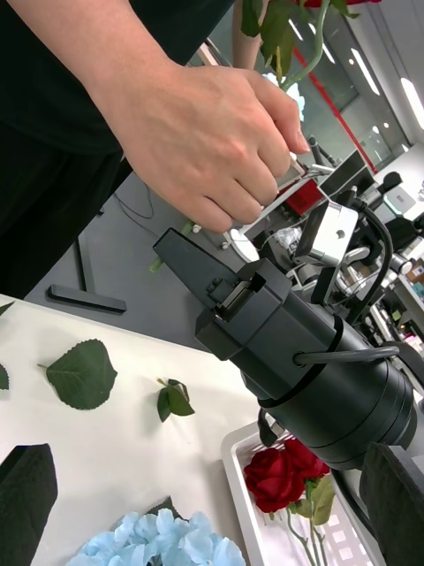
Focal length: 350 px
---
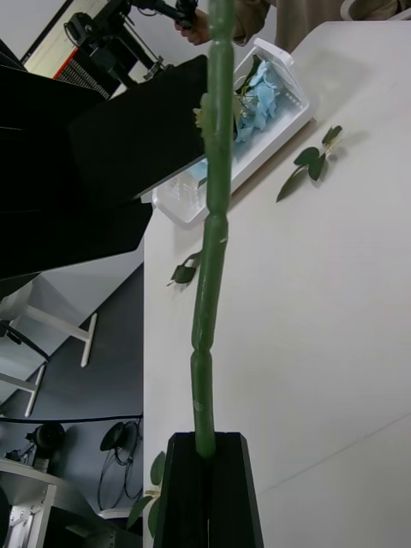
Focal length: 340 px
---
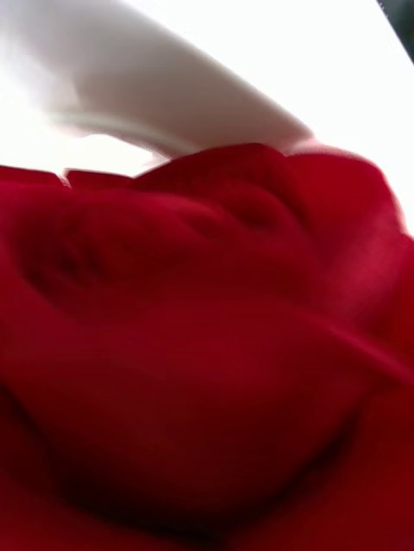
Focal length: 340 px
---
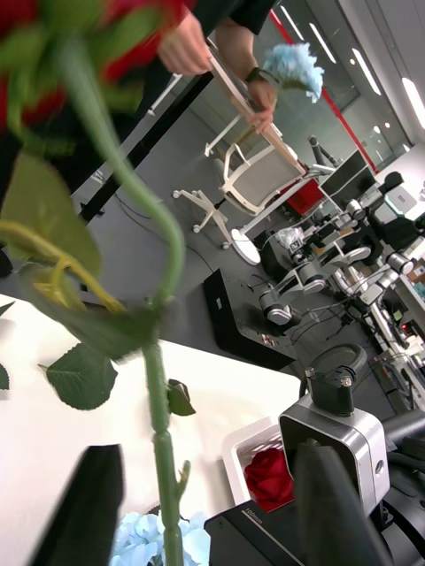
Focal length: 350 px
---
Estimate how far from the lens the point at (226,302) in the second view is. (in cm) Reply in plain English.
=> The point at (226,302) in the second view sits 54.8 cm from the camera.
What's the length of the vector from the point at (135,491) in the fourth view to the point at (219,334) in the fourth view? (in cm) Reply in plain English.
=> In the real scene, the point at (135,491) in the fourth view and the point at (219,334) in the fourth view are separated by 185.1 cm, point to point.
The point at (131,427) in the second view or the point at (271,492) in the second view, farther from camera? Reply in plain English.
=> Of the two, the point at (131,427) in the second view and the point at (271,492) in the second view, the farther is the point at (131,427) in the second view.
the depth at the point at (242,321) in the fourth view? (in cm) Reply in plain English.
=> The image puts the point at (242,321) in the fourth view at a depth of 227.4 cm.
